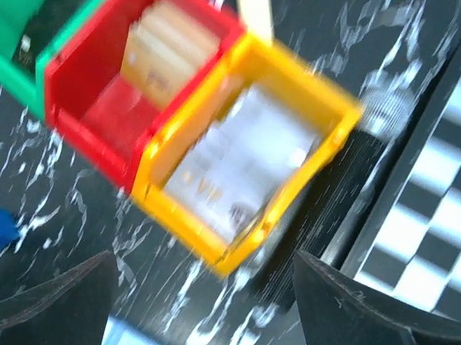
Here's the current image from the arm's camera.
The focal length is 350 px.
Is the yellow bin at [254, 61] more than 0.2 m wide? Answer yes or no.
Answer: no
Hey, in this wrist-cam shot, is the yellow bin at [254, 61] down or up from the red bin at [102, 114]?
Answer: up
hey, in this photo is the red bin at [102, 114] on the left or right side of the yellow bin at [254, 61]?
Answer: left
